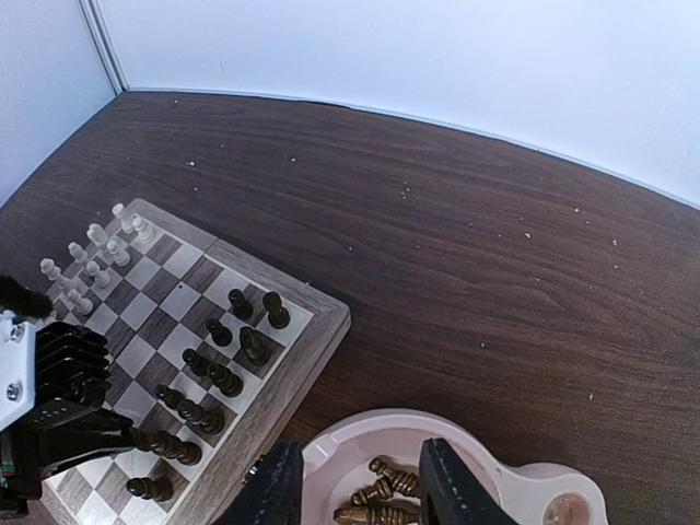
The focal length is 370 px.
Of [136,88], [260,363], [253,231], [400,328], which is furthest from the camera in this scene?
[136,88]

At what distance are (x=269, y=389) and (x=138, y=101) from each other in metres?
0.634

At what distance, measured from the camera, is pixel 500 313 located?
0.991 ft

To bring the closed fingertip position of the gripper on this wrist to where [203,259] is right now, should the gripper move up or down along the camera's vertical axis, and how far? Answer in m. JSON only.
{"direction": "up", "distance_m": 0.054}

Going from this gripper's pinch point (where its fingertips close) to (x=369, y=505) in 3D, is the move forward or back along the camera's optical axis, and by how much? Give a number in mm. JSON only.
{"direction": "forward", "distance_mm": 113}

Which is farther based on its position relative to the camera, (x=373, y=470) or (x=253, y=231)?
(x=253, y=231)

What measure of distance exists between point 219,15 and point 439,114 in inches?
14.86

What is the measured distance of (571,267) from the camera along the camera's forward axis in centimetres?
32.8

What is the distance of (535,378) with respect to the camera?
0.868 feet

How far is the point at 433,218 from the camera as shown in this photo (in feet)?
1.213

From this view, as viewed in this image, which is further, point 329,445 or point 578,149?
point 578,149

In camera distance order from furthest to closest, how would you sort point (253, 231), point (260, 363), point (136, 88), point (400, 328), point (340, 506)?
point (136, 88) > point (253, 231) > point (400, 328) > point (260, 363) > point (340, 506)

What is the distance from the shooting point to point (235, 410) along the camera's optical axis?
23.5 centimetres

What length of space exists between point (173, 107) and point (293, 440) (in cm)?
56.4

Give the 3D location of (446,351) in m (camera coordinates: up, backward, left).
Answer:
(-0.074, -0.284, -0.073)

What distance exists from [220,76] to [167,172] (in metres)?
0.241

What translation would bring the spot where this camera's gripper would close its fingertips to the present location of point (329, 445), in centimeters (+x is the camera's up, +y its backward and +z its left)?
(-5.7, -11.1, 1.7)

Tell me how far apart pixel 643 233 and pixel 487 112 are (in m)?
0.260

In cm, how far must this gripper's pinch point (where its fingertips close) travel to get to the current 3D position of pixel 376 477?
16.1

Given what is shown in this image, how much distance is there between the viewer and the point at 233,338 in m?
0.269

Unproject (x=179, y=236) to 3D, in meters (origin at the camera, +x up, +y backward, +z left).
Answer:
(0.022, -0.332, 0.170)

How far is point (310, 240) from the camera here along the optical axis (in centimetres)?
35.7

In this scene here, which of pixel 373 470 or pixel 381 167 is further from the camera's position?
pixel 381 167

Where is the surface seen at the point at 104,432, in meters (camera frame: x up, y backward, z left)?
(-0.112, -0.183, 0.162)

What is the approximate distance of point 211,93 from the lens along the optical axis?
0.569 metres

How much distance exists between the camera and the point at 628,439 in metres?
0.223

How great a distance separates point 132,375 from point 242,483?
122 mm
